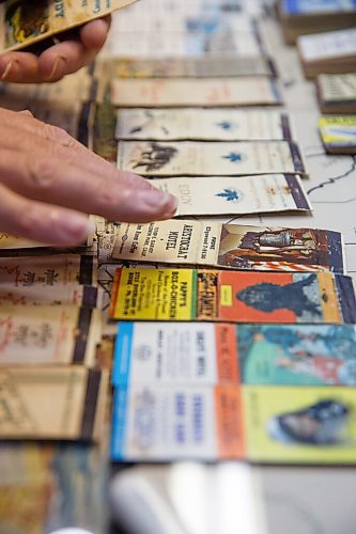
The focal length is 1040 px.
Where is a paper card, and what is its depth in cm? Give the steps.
Position in the image: (230, 246)
Edges: (117, 239), (341, 252)
Span in pixels = √((341 - 117)² + (252 - 239)²) = 224 px
Actual span ≈ 10.3 cm
Distance = focal length × actual span / span in pixels = 1040 × 10.3 / 224 = 47.8 cm
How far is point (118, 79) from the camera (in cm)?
62.1
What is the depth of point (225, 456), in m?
0.386
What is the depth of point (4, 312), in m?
0.432
